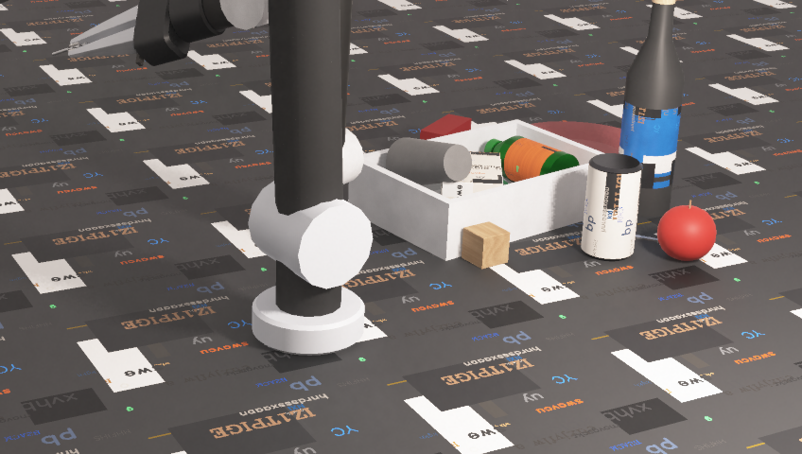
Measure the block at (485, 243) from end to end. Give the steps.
Physical size: about 5.9 cm
Edge pixels: (484, 268), (487, 222)
Size in pixels = sqrt((487 - 484)^2 + (268 - 222)^2) = 46 px
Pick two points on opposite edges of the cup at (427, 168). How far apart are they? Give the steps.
Physical size: about 5.6 cm
Edge pixels: (425, 184), (431, 141)
Size in pixels = sqrt((431 - 425)^2 + (184 - 141)^2) = 43 px
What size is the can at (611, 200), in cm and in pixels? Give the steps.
Physical size: about 13.3 cm
Edge pixels: (606, 260), (616, 153)
Size in pixels = sqrt((616 - 606)^2 + (260 - 153)^2) = 107 px
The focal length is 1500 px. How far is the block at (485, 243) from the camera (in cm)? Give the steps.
Depth = focal length * physical size / size in pixels = 1500 * 5.9 / 46 = 192.4 cm
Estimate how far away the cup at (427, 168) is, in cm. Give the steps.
Depth = focal length * physical size / size in pixels = 1500 * 5.6 / 43 = 195.3 cm
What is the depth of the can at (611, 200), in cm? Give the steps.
Depth = focal length * physical size / size in pixels = 1500 * 13.3 / 107 = 186.4 cm
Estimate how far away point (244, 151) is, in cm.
218.3
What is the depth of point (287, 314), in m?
1.602
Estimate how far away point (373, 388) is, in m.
1.530
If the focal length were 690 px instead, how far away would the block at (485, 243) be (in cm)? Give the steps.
Depth = focal length * physical size / size in pixels = 690 * 5.9 / 46 = 88.5 cm
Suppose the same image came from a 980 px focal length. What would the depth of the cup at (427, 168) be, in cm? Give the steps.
Depth = focal length * physical size / size in pixels = 980 * 5.6 / 43 = 127.6 cm
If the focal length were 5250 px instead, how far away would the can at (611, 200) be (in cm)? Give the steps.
Depth = focal length * physical size / size in pixels = 5250 * 13.3 / 107 = 652.6 cm
